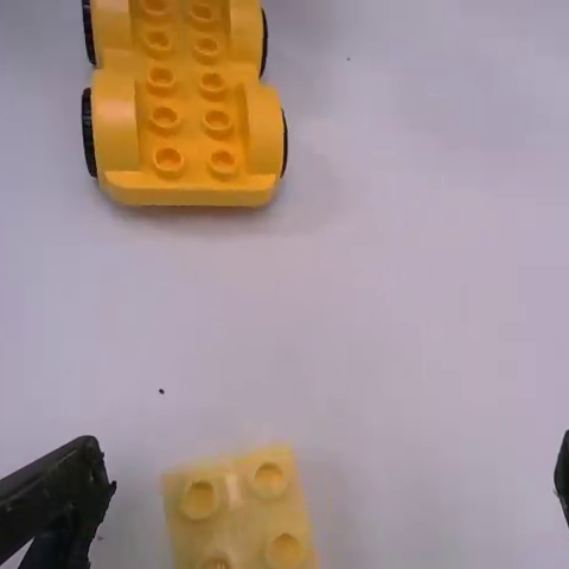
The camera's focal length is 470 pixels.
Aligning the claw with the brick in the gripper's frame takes 21 mm to the left and 23 mm down.
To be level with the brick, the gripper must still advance 6 mm.
